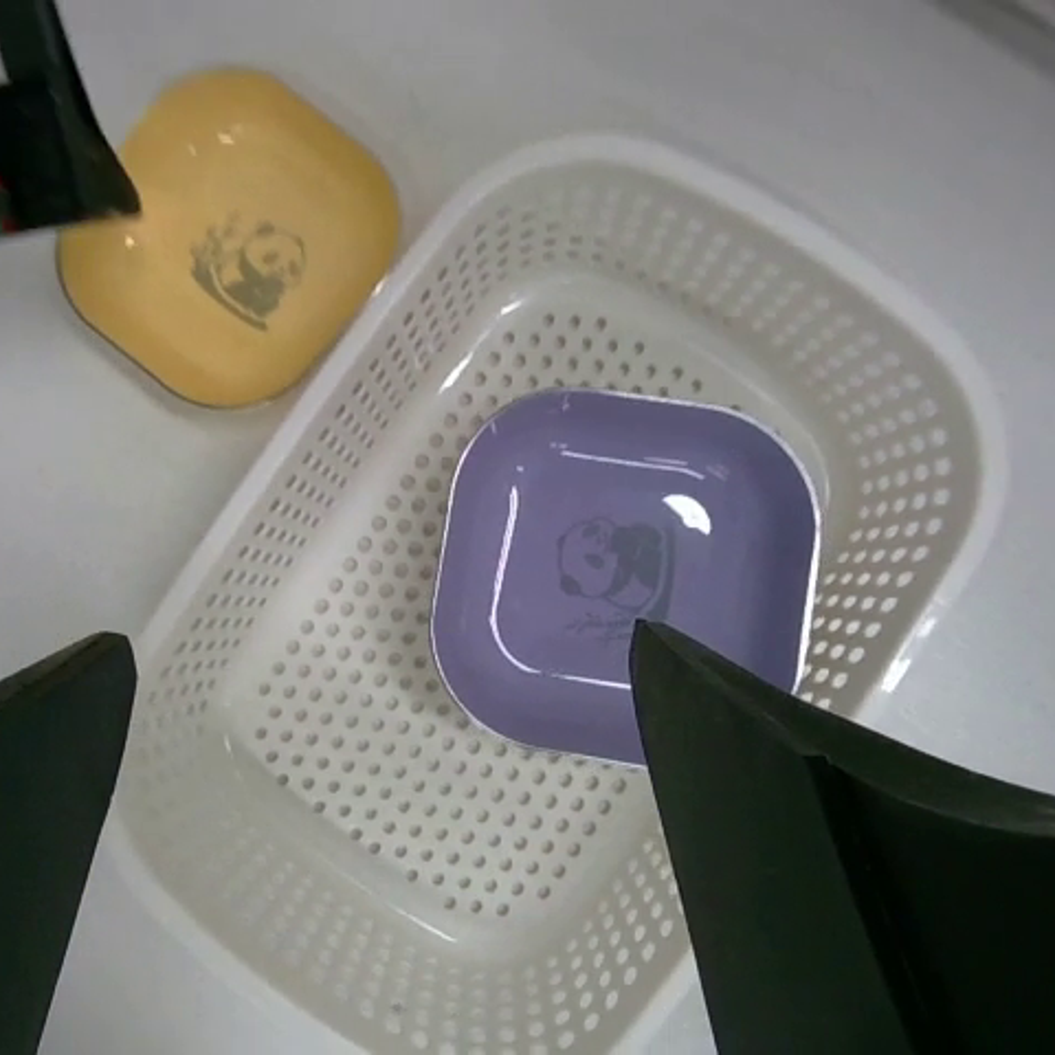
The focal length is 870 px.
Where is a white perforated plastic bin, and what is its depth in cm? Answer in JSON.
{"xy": [442, 889], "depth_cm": 39.7}
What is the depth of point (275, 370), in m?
0.414
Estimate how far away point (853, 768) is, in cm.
8.2
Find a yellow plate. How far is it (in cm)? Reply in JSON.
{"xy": [262, 240], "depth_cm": 42.5}
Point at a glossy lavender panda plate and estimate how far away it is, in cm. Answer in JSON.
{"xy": [609, 511], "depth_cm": 38.0}
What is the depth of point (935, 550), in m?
0.320
